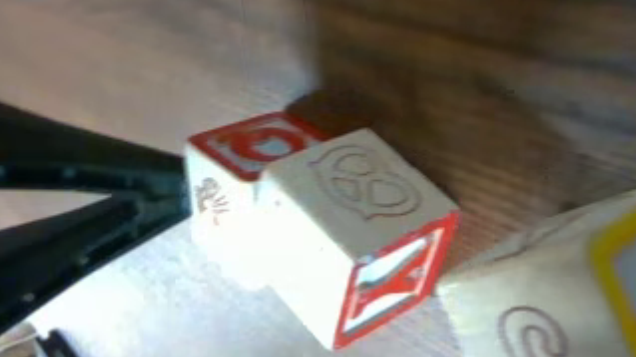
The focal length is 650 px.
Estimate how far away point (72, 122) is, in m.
0.34
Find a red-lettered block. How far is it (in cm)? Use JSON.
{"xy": [359, 220], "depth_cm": 12.7}
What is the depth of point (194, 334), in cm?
29.8
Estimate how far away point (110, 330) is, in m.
0.43
